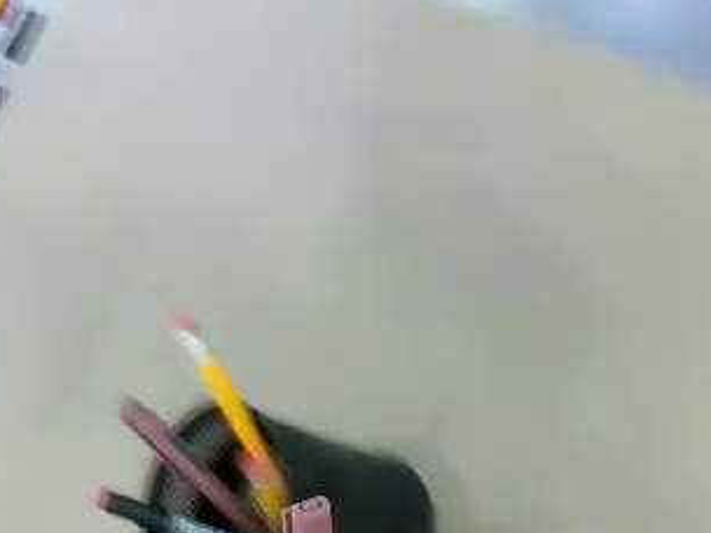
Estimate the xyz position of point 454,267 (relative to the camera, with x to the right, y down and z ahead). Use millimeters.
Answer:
(47, 0, 405)

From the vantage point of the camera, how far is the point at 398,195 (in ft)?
1.459

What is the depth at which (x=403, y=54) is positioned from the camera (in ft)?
1.570

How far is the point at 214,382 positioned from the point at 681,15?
1472 millimetres

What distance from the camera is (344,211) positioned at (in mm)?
465

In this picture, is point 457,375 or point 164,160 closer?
point 457,375

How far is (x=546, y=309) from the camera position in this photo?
0.365 meters

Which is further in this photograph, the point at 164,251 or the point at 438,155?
the point at 164,251

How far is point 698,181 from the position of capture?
0.338 meters

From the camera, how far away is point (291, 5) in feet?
1.864

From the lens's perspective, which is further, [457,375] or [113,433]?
[113,433]

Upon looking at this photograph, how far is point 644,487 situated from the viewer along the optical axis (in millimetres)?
309

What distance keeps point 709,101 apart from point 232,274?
289 millimetres

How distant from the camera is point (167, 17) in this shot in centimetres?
67.8

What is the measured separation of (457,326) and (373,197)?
0.098 m

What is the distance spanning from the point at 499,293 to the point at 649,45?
4.355 ft

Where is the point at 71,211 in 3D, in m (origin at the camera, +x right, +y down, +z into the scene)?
(-0.230, -0.049, 0.667)

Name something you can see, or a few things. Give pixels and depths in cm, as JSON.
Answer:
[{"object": "holder", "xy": [377, 503], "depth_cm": 33.5}]
